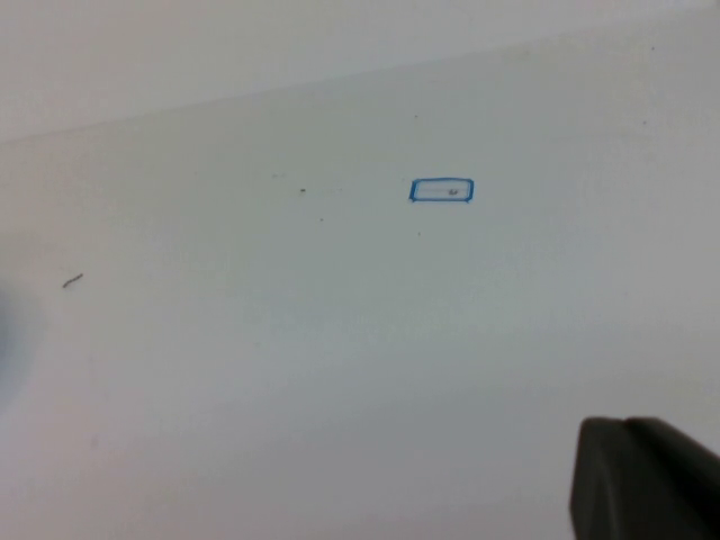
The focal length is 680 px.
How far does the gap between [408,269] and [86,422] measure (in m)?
0.17

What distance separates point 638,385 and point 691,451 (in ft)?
0.61

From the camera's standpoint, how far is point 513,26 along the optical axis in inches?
20.35

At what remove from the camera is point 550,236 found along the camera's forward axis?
0.35m

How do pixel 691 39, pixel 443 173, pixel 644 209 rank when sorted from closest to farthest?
1. pixel 644 209
2. pixel 443 173
3. pixel 691 39

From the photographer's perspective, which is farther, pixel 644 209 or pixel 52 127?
pixel 52 127

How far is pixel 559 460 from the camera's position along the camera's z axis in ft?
0.83

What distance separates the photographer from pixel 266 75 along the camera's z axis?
20.63 inches

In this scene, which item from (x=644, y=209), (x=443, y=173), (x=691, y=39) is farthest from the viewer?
(x=691, y=39)

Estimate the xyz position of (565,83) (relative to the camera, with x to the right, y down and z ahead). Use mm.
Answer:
(143, -130, 456)

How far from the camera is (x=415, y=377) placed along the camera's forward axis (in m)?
0.29

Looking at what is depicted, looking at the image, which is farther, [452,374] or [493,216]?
[493,216]

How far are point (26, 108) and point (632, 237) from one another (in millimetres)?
444

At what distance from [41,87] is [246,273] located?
277 millimetres

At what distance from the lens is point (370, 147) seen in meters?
0.43

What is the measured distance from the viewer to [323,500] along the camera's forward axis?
257 millimetres

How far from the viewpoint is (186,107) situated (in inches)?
20.36

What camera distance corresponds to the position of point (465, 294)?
32.6cm

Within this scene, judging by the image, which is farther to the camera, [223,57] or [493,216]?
[223,57]

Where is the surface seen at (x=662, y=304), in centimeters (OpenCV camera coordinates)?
(13.7, 1.2, 30.3)

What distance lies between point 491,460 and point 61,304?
9.39 inches

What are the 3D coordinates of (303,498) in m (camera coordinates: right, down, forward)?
(-0.018, 0.084, 0.259)

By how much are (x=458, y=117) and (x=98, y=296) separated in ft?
0.82
